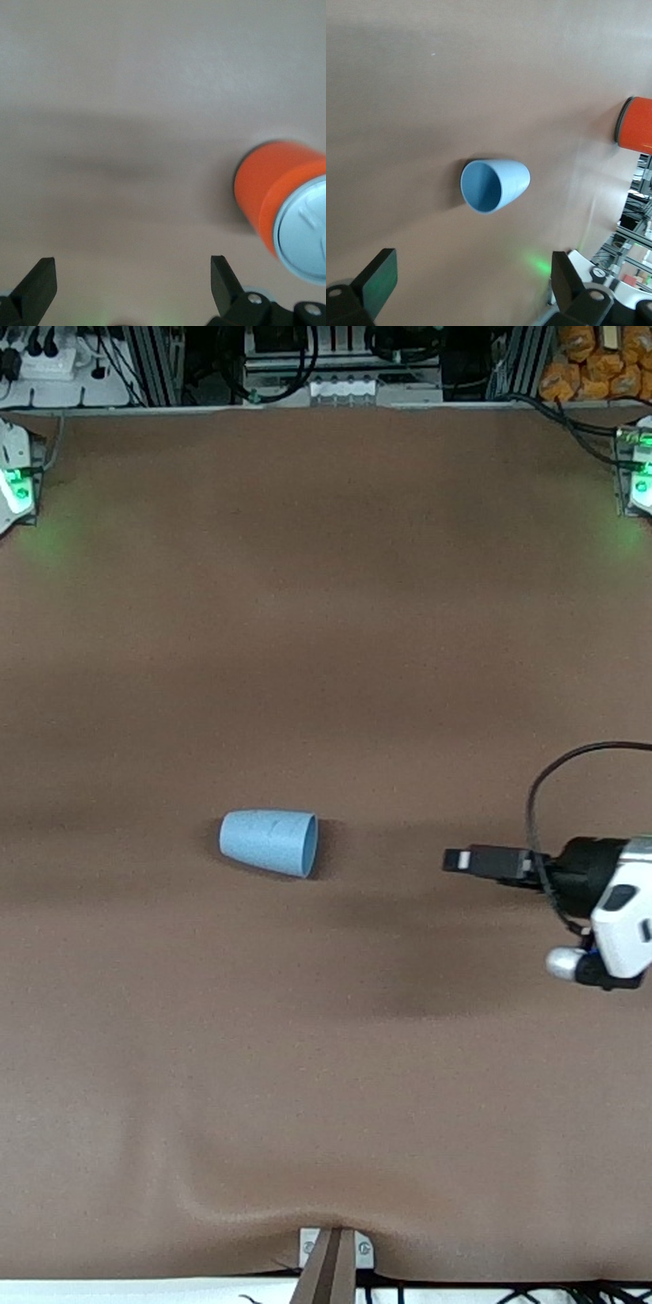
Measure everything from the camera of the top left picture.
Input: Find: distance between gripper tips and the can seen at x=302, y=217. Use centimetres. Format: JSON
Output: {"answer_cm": 27.9}
